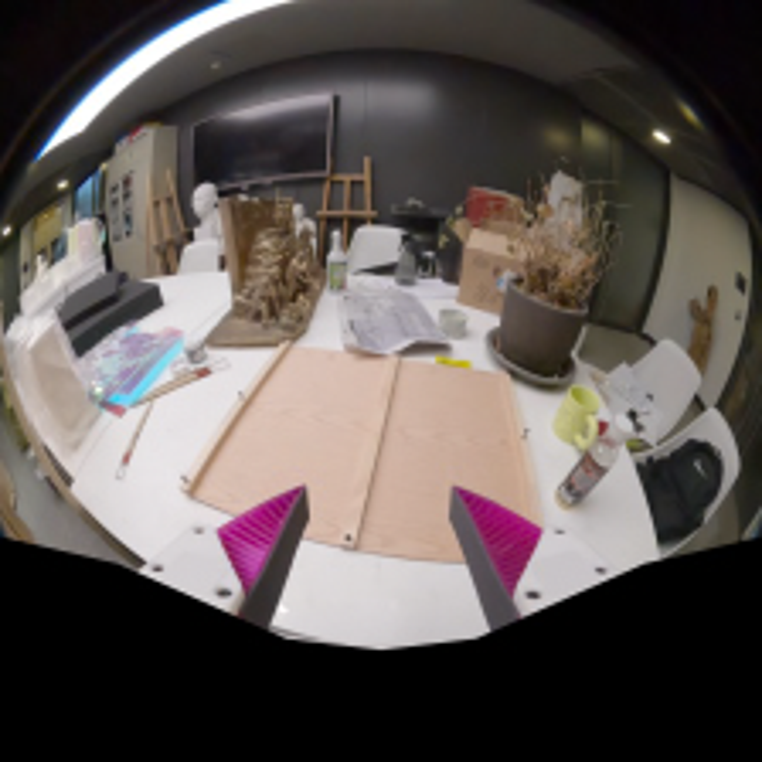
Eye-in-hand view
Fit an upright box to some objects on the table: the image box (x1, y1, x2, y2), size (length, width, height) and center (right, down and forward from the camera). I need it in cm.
1. wooden board: [190, 347, 541, 561]; [55.2, 44.2, 1.8]; [-0.4, 8.7, 52.2] cm

